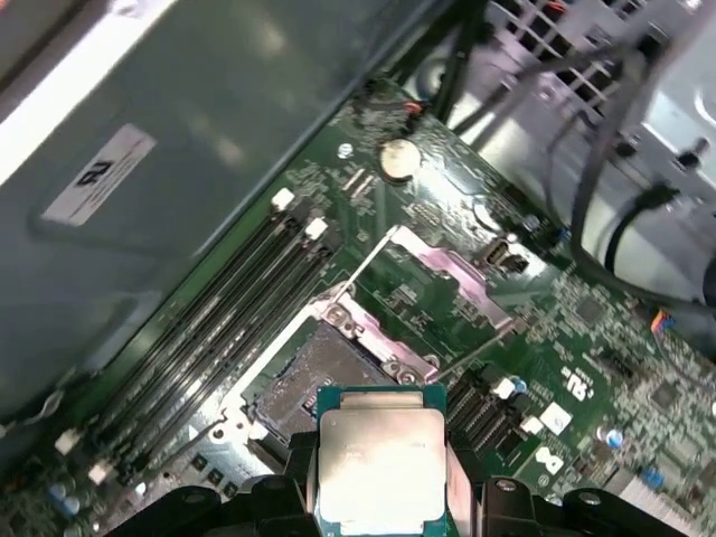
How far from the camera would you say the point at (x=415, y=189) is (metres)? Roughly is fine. 0.22 metres
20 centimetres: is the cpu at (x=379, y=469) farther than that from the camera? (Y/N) N
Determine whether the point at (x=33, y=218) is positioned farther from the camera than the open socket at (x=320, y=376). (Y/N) N
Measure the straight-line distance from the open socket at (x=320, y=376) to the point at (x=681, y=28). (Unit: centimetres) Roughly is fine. 21 centimetres
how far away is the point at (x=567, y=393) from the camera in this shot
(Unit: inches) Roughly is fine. 9 inches
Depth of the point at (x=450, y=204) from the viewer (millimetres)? 225 millimetres
